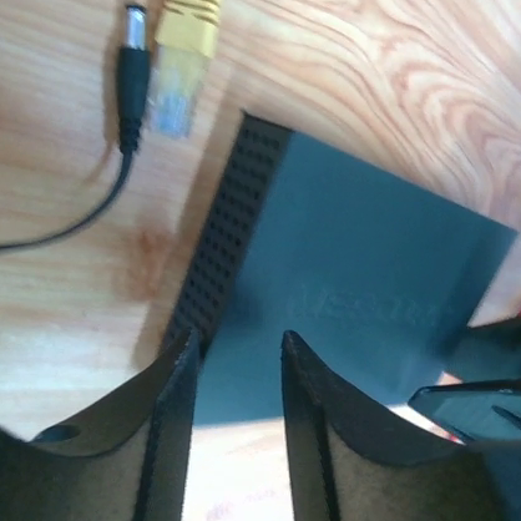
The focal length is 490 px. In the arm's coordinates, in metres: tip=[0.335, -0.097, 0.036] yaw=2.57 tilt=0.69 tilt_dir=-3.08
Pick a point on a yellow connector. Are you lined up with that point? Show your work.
Yellow connector: at (191, 10)
Going straight down, the gripper lands at: (235, 338)
Error right in the image ~ -0.004 m
Error up in the image ~ 0.089 m
Image right, in the arm's axes = (cos(yaw), sin(yaw)) = (cos(2.57), sin(2.57)) = (-0.841, 0.541)
Image up, in the arm's axes = (-sin(yaw), cos(yaw)) = (-0.541, -0.841)
Move = error right * image right + error up * image up = -0.004 * (-0.841, 0.541) + 0.089 * (-0.541, -0.841) = (-0.045, -0.077) m
Target = tip + move = (0.335, -0.097) + (-0.045, -0.077) = (0.290, -0.174) m
Distance to move = sqrt((-0.045)**2 + (-0.077)**2) = 0.089 m
Lined up (within 0.02 m)? 0.089 >= 0.02, so no
